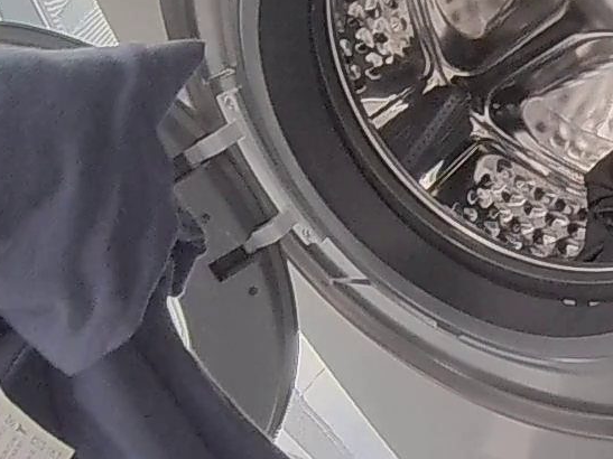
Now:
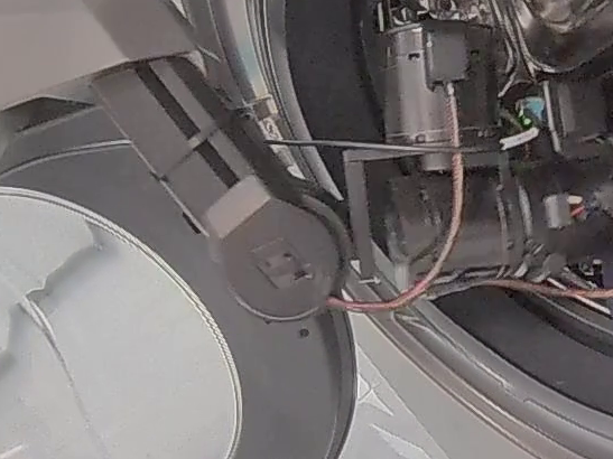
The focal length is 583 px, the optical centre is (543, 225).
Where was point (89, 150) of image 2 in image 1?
hidden
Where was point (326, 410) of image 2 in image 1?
[272, 365]
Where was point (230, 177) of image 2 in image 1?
moved
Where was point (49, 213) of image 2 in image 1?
hidden
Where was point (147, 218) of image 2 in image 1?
hidden
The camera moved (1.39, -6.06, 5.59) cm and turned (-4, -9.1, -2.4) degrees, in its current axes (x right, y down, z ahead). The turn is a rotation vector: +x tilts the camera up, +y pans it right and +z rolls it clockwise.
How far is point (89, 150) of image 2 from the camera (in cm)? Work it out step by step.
Same point in image 1: hidden, so can't triangulate
Estimated depth ≈ 28.9 cm
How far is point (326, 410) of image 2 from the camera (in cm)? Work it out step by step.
Same point in image 1: (272, 365)
Lens distortion: too large to triangulate
Estimated depth ≈ 39.5 cm
